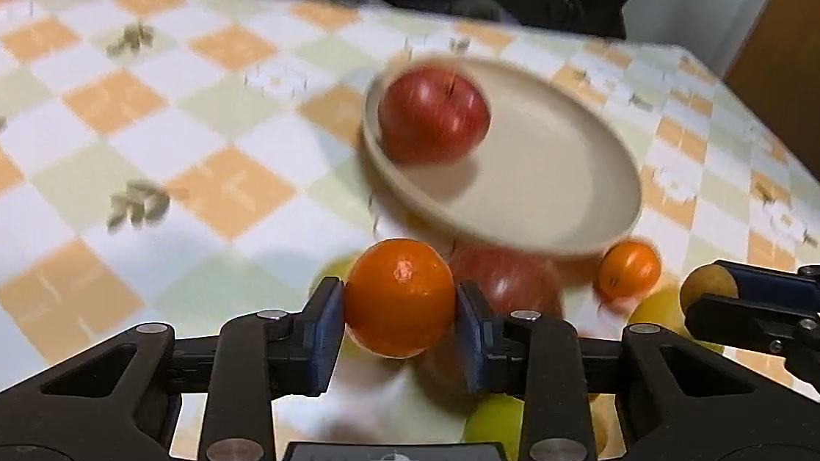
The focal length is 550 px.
Q1. Tell me which of the red apple located at 434,114 and the beige plate located at 552,183 sits nearer to the lens.
A1. The red apple

Q2. How much is the width of the red apple located at 434,114? Roughly is fine.
A2. ~0.07 m

